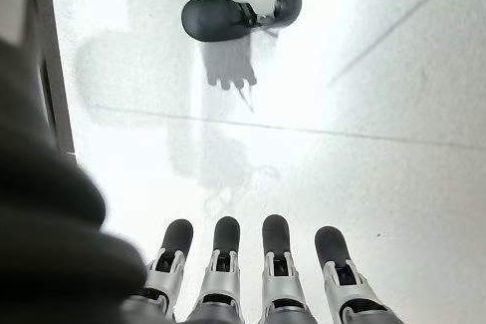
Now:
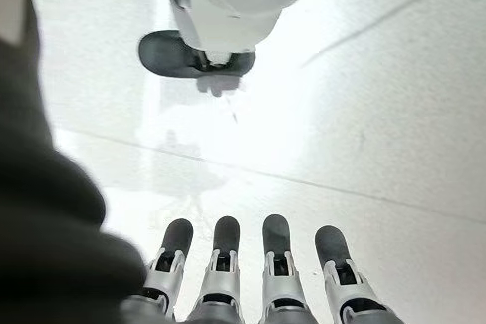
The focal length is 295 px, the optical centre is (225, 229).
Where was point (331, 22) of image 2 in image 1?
out of view
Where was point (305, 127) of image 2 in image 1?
[358, 74]
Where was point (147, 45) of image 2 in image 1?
[190, 11]
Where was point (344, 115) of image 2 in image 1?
[401, 55]
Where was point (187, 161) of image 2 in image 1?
[236, 127]
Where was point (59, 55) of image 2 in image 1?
[107, 37]
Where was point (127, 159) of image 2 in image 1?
[178, 132]
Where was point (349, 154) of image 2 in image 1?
[409, 97]
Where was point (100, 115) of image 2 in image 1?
[149, 91]
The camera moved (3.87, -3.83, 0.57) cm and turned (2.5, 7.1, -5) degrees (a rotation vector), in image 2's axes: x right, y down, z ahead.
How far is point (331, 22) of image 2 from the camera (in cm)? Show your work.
In image 1: out of view, so can't triangulate
Depth ≈ 46.7 cm
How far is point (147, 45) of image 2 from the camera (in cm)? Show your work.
In image 1: (190, 11)
Lens distortion: small
Without the rotation = (190, 11) rotated by (-2.5, -7.1, 5) degrees = (172, 23)
Shift in x = 172 - 147 = 25 px
Pixels from centre = 172 - 225 = -53 px
Depth = (focal length · move right - pixels from centre · move ahead) / shift = (295 · 3.87 - (-53) · 0.57) / 25 = (1141.65 - (-30.21)) / 25 = 1171.86 / 25 = 46.9 cm
